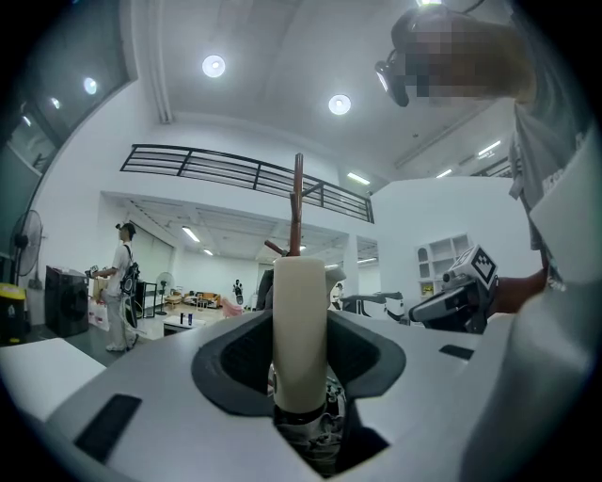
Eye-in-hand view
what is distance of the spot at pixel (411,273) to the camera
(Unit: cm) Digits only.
228.7
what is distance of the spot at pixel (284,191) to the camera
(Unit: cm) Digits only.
285.7
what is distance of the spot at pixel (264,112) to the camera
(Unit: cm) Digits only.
269.9
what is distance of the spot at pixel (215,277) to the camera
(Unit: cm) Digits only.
612.4
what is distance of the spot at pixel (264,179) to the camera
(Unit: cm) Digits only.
272.5
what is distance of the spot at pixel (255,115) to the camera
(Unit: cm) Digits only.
272.4
